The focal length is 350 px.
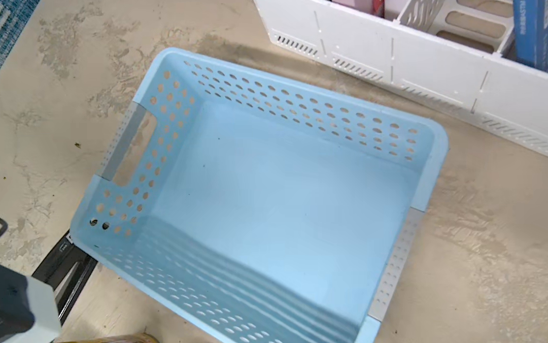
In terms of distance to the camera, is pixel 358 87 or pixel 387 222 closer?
pixel 387 222

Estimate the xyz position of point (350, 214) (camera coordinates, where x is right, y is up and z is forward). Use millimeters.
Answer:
(79, -42, 350)

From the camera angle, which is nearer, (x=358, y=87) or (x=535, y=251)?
(x=535, y=251)

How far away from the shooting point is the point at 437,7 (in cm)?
37.8

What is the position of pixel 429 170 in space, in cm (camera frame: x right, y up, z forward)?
(11.6, -0.1, 25.9)

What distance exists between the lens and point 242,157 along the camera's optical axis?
41.1cm

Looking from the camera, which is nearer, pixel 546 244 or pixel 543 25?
pixel 543 25

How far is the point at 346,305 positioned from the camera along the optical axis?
12.58 inches

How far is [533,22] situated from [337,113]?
0.15m

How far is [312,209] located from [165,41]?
12.77 inches

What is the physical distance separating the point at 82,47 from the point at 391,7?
0.46 m

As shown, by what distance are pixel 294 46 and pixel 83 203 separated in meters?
0.29

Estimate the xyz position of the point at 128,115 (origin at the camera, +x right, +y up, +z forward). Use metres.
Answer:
(-0.150, 0.052, 0.370)

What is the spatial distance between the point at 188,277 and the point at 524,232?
1.079ft

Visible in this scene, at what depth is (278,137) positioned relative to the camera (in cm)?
40.7

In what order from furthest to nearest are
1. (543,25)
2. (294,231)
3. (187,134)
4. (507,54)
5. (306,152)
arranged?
1. (187,134)
2. (306,152)
3. (294,231)
4. (507,54)
5. (543,25)

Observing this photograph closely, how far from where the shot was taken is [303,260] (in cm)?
34.7

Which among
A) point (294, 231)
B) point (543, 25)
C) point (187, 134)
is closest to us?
point (543, 25)

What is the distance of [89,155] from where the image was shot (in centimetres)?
48.9

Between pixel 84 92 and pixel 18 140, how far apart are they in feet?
0.42

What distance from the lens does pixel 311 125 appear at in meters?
0.38

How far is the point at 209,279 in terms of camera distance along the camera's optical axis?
371mm

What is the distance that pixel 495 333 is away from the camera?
27.7 centimetres
